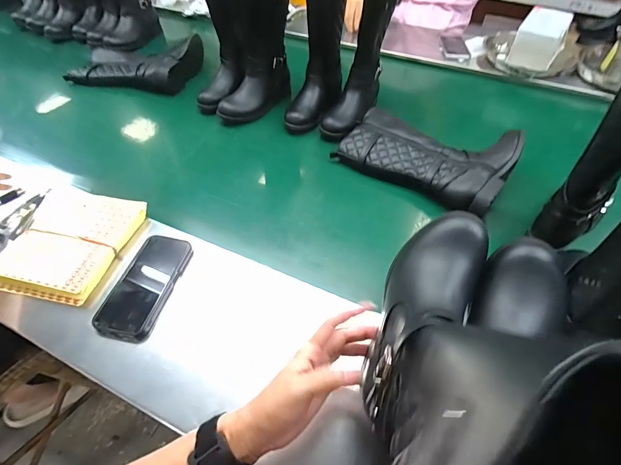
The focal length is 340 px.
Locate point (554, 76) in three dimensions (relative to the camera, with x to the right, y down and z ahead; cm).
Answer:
(69.5, -44.6, 94.0)

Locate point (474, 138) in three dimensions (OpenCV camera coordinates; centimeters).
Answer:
(72.9, -42.1, 147.8)

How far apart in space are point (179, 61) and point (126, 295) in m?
0.726

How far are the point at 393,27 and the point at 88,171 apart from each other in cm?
136.5

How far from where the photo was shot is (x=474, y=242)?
0.331 m

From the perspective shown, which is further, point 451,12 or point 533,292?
point 451,12

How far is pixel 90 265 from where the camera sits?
523mm

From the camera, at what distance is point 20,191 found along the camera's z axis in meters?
0.666

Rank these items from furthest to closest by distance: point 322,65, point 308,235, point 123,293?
point 322,65, point 308,235, point 123,293

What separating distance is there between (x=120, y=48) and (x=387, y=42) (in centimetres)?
102.7

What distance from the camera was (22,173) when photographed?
685mm

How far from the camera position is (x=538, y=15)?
88.5 centimetres

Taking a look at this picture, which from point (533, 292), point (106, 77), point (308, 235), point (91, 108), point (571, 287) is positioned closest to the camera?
point (533, 292)

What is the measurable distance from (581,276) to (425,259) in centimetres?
22.0

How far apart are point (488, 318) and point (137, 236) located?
552 mm

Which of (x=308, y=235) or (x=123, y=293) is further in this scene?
(x=308, y=235)

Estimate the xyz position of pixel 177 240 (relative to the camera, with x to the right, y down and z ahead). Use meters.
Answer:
(-0.220, 0.013, 0.563)

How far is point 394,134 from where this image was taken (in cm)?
70.8

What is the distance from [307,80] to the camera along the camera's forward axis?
804 mm

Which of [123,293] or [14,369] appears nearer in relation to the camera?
[123,293]

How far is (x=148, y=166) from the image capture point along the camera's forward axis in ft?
5.078

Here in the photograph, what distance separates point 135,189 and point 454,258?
1535 millimetres

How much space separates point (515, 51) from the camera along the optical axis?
3.049ft
